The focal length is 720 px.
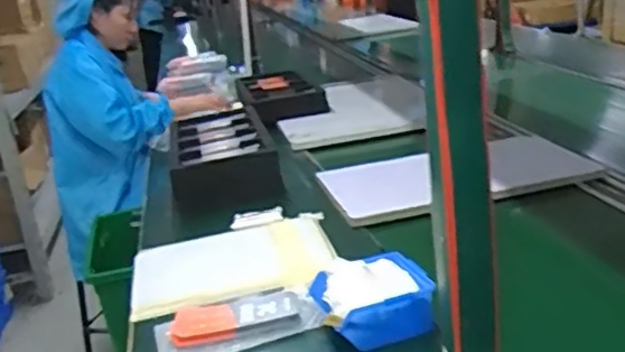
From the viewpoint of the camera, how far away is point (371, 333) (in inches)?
33.97

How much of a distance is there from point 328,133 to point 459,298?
4.040ft

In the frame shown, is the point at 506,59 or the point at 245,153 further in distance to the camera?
the point at 506,59

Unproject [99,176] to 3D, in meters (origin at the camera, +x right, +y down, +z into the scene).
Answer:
(-0.626, 0.002, 2.151)

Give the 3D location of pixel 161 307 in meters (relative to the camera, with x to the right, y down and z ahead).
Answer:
(-0.219, 0.191, 1.058)

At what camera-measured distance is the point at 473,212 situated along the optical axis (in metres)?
0.660

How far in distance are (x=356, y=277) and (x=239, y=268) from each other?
0.311m

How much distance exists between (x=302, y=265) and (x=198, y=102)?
44.99 inches

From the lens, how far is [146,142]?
79.97 inches

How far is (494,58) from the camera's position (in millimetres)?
2658

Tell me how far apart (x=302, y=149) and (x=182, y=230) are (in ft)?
1.591

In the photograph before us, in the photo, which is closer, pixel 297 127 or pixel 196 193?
pixel 196 193

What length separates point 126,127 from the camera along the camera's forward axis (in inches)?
79.82

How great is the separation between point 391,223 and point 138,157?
3.377 ft

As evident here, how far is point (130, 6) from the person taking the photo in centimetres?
206.2

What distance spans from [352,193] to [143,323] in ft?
1.791

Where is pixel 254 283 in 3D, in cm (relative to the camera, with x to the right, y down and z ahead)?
(-9.0, 16.7, 112.9)

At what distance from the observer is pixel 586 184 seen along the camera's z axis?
1294 mm

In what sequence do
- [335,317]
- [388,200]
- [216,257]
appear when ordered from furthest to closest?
[388,200] → [216,257] → [335,317]

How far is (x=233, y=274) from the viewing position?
3.802ft

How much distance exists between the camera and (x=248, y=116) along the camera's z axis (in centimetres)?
178.2

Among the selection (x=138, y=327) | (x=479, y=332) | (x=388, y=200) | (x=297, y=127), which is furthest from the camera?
(x=297, y=127)
